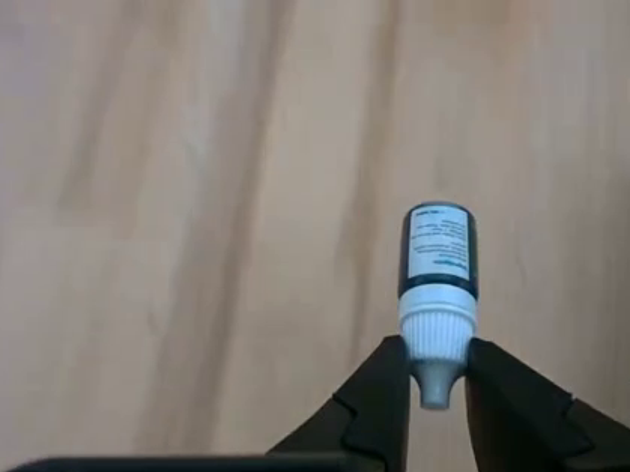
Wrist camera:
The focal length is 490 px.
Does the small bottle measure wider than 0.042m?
Nope.

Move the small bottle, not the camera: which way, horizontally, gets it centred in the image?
Left.

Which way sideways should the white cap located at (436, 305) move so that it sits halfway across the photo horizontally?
Left.

